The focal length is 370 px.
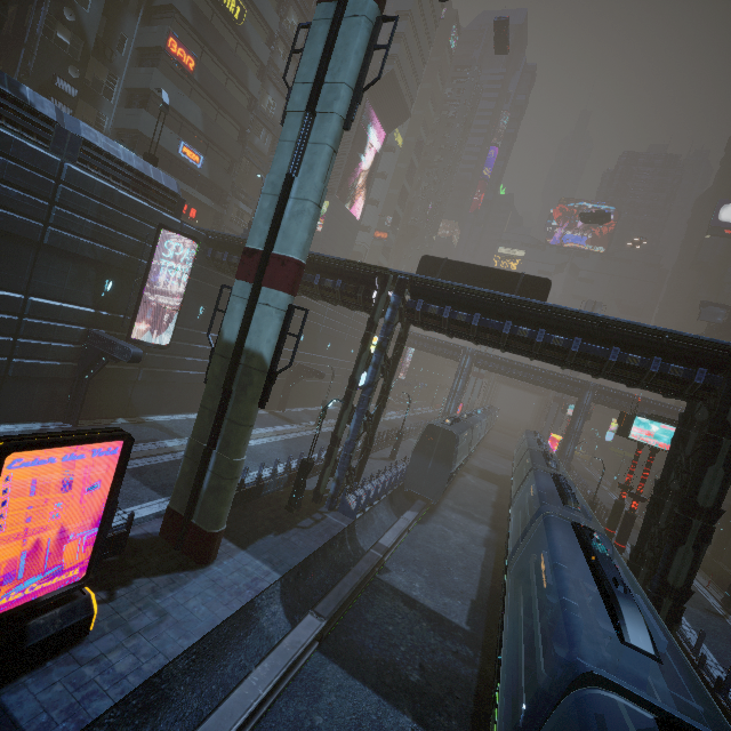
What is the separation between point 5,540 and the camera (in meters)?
10.3

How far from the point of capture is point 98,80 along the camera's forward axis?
2592 centimetres

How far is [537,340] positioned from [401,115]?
56530 mm

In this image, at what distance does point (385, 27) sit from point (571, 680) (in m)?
68.0

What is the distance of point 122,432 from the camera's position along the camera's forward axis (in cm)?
803

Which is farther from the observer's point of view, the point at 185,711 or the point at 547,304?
the point at 547,304

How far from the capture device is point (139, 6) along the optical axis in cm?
2659

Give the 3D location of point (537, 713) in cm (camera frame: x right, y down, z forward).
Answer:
(369, 747, 785)

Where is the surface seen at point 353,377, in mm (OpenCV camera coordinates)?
(-595, 595, 18125)

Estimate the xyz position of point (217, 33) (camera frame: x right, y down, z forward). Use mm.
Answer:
(-11774, -26412, 29094)

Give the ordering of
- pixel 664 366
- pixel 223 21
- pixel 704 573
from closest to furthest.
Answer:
pixel 664 366
pixel 704 573
pixel 223 21

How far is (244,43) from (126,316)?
27970 mm

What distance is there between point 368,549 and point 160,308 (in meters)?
17.7

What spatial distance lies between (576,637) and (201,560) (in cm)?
1044

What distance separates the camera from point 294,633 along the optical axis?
1076cm

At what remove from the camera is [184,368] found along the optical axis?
2419 centimetres

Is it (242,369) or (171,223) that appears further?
(171,223)

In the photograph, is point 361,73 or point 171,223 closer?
point 361,73

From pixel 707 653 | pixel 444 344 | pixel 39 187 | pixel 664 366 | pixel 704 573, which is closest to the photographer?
pixel 664 366

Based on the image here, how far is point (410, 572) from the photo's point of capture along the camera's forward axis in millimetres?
17062

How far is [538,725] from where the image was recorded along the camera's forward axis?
5.79 meters

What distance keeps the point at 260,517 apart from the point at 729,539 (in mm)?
39598

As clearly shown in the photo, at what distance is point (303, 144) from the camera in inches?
450
